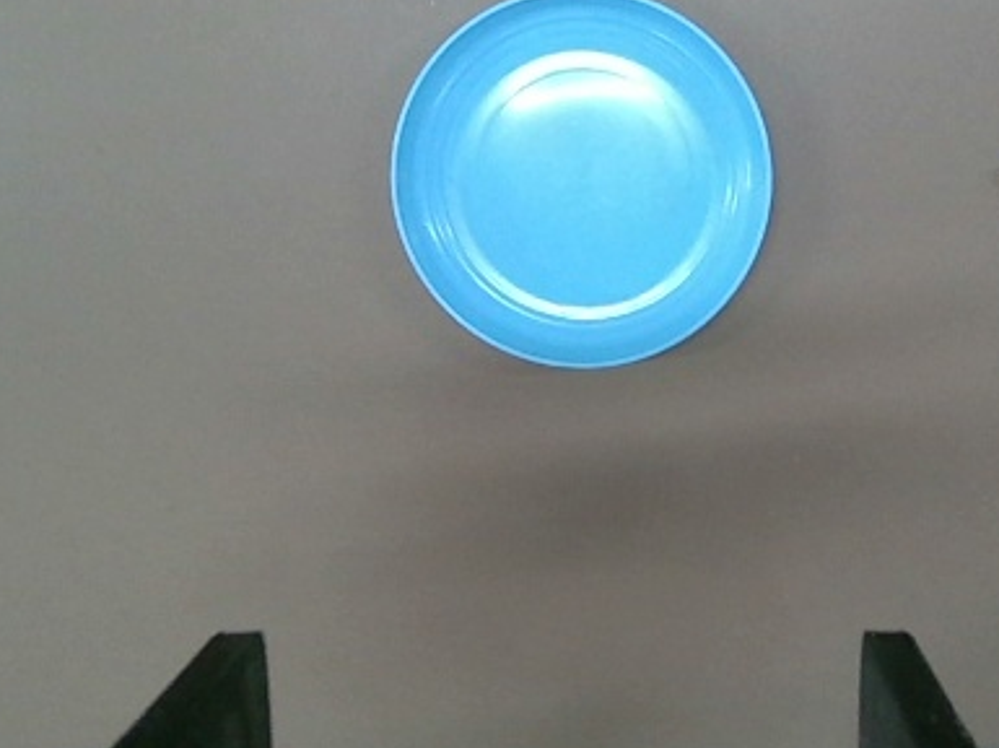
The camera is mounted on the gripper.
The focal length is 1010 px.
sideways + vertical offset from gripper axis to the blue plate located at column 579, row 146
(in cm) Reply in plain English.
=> The alignment correction needed for the blue plate located at column 579, row 146 in the gripper's own frame is 1.7 cm to the left and 9.7 cm up.
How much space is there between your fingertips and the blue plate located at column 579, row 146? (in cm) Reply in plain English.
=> The distance from the fingertips to the blue plate is 39.4 cm.
